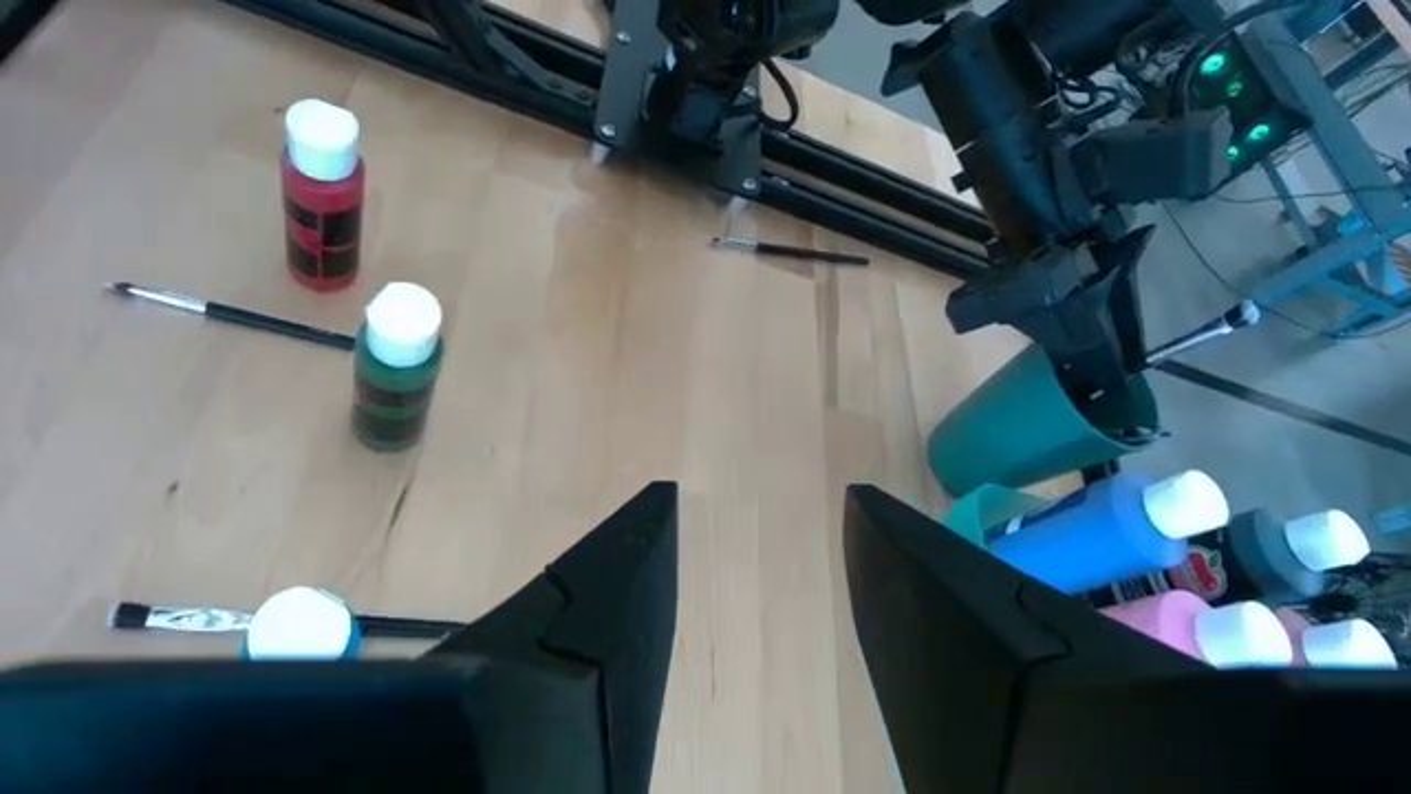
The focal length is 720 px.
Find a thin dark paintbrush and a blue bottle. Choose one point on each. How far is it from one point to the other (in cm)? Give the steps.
Thin dark paintbrush: at (212, 309), depth ≈ 33.6 cm
Blue bottle: at (1110, 532), depth ≈ 34.0 cm
Gap across the image ≈ 44.0 cm
Depth gap = 34.0 - 33.6 = 0.4 cm
Straight-line distance = √(gap across the image² + depth gap²) = √(44.0² + 0.4²) = 44.0 cm
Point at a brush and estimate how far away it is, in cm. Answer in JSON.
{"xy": [135, 616], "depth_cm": 27.1}
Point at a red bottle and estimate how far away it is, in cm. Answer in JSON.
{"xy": [320, 164], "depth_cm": 30.0}
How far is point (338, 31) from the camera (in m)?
0.440
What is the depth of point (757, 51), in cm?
42.7
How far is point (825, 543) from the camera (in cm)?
42.5
